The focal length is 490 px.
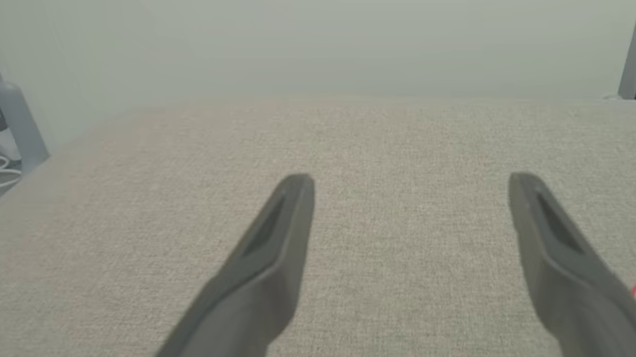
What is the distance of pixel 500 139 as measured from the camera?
1.144ft

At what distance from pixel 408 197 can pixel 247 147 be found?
138 millimetres

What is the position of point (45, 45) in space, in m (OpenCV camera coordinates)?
(-0.409, -0.205, 0.821)

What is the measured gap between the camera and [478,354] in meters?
0.206

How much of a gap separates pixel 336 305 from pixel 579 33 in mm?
591

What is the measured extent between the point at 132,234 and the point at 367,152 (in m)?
0.157

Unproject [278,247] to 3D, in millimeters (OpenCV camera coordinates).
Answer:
(-6, 11, 84)

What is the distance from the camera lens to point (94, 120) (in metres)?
0.882

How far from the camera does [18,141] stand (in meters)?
0.953

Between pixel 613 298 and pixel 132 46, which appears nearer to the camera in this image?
pixel 613 298

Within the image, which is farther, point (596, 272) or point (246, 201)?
point (246, 201)

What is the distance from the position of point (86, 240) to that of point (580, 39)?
0.639 metres

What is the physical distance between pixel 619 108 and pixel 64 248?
1.371 ft

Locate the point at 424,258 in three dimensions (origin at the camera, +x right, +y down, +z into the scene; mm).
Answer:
(57, 43, 255)

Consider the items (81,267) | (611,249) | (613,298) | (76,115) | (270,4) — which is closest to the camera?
(613,298)

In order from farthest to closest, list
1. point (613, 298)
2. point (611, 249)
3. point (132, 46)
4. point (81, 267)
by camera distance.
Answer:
point (132, 46), point (81, 267), point (611, 249), point (613, 298)

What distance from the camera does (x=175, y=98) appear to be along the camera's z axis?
82.1 cm

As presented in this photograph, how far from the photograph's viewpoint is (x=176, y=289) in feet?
0.875

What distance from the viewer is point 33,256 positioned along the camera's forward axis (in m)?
0.313

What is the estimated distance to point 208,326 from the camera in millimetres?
73

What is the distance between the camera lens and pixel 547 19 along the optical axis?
62.6 cm

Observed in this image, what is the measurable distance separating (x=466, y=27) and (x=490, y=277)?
0.513m

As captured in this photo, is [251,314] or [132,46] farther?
[132,46]
